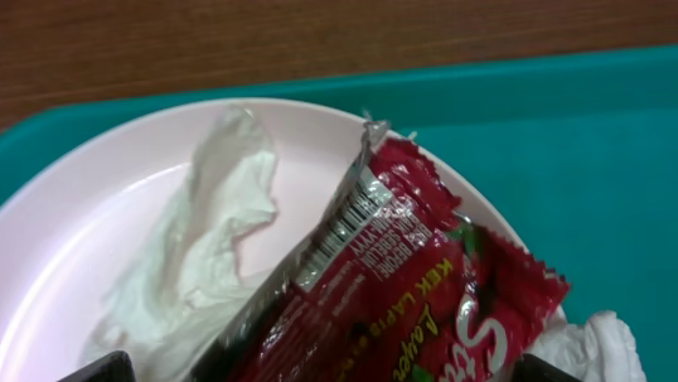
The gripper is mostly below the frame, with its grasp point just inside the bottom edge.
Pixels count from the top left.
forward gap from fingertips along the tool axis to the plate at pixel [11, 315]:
3.3 cm
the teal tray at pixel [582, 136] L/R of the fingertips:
Right
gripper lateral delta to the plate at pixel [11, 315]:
9.8 cm left
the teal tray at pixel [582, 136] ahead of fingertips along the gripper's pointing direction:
6.7 cm
